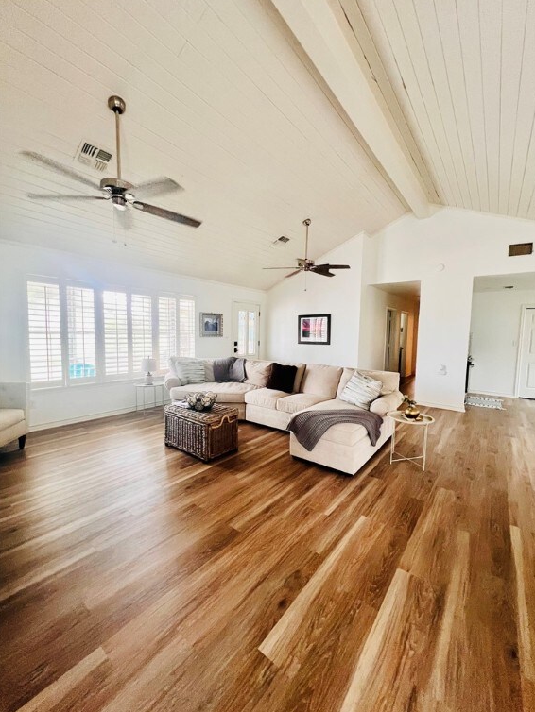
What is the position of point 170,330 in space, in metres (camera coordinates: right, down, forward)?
(-1.86, -0.48, 5.49)

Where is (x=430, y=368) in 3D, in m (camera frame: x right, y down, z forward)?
(3.09, 0.24, 5.41)

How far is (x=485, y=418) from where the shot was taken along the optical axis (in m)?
4.69

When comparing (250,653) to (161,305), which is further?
(161,305)

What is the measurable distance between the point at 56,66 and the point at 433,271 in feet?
18.6

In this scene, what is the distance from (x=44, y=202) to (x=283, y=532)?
13.6ft

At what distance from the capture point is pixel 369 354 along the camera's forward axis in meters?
6.25

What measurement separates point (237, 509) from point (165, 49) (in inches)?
138

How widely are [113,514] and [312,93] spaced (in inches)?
159

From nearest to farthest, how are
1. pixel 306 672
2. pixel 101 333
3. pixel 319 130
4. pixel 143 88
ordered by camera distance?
1. pixel 306 672
2. pixel 143 88
3. pixel 319 130
4. pixel 101 333

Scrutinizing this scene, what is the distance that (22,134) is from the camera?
2.42 meters

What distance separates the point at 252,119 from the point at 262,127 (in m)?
0.14

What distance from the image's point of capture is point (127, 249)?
440 centimetres

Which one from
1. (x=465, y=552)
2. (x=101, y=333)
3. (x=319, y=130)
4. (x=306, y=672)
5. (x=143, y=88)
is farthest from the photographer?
(x=101, y=333)

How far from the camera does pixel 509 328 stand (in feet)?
20.4

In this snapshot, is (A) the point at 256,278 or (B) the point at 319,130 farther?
(A) the point at 256,278

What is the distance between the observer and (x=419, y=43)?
1944 mm

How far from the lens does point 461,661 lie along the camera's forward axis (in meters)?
1.23

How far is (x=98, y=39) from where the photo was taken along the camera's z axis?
1.94 metres

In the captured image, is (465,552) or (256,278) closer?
(465,552)

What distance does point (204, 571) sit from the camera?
1678mm

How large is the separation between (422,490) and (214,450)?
2.05 metres

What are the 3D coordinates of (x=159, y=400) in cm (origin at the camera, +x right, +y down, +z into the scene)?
(-203, 84, 536)
